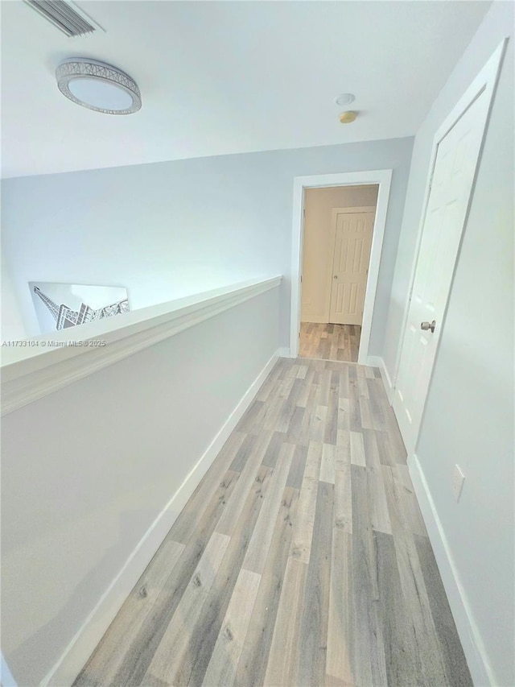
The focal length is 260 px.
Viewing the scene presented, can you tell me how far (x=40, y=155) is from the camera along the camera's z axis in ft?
9.01

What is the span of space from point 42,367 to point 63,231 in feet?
13.5

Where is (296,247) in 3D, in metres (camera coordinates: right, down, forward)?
(0.43, -1.06, 2.88)

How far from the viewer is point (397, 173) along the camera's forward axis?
97.2 inches

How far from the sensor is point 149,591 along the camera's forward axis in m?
1.06

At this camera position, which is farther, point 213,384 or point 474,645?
point 213,384

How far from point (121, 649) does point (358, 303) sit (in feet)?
15.8

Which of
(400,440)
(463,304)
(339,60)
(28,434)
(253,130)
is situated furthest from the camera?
(253,130)

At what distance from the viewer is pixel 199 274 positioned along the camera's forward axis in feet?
10.9

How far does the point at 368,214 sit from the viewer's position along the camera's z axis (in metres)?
4.31

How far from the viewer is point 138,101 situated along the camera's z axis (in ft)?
5.62

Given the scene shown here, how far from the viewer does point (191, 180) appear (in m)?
2.97

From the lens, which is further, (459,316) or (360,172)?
(360,172)

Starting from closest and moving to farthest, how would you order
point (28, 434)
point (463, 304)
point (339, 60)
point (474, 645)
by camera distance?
point (28, 434)
point (474, 645)
point (463, 304)
point (339, 60)

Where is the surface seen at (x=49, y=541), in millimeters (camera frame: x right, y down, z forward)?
(-579, 551, 723)

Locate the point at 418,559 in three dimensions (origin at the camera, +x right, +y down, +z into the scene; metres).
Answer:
(0.72, 0.97, 1.16)

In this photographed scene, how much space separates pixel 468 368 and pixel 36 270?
532 centimetres

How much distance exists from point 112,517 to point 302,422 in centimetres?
146

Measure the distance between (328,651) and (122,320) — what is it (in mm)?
1358

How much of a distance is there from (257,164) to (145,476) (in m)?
3.00

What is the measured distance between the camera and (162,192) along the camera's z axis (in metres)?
3.12

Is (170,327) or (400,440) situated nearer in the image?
(170,327)

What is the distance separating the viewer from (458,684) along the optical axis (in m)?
0.82
